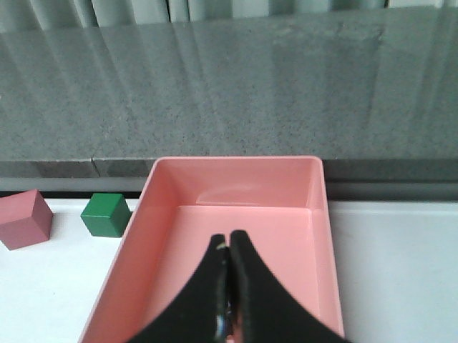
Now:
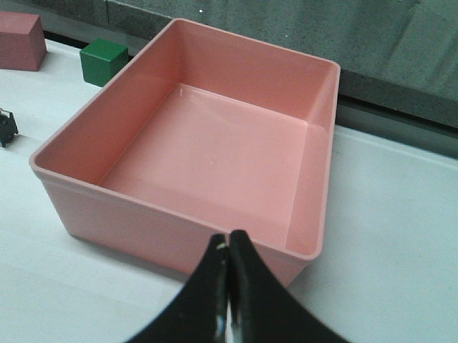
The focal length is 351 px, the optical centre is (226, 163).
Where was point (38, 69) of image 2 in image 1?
[49, 237]
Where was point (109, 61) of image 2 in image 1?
[108, 216]
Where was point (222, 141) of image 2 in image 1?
hidden
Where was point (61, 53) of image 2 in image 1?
[66, 211]
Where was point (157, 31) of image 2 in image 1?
[147, 172]
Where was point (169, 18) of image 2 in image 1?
[153, 159]
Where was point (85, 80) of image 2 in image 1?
[93, 235]
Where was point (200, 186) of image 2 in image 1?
hidden
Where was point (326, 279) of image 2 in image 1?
out of view
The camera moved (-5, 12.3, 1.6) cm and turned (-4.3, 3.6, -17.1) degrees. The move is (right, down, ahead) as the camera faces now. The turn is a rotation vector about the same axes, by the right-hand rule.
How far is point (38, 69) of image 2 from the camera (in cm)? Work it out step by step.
Same point in image 1: (49, 237)
Lens distortion: small
Without the rotation = (49, 237) rotated by (4.3, -3.6, 17.1) degrees = (11, 153)
Disparity in y = 153 − 69 = 84 px
Pixels from centre = 153 − 163 = -10 px
Depth = (focal length × move down − pixels from centre × move ahead) / disparity = (351 × 12.3 − (-10) × 1.6) / 84 = (4317.3 − (-16)) / 84 = 4333.3 / 84 = 51.6 cm
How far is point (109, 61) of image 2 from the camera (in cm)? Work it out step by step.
Same point in image 1: (108, 216)
Lens distortion: small
Without the rotation = (108, 216) rotated by (4.3, -3.6, 17.1) degrees = (77, 150)
Disparity in y = 150 − 61 = 89 px
Pixels from centre = 150 − 163 = -13 px
Depth = (focal length × move down − pixels from centre × move ahead) / disparity = (351 × 12.3 − (-13) × 1.6) / 89 = (4317.3 − (-20.8)) / 89 = 4338.1 / 89 = 48.7 cm
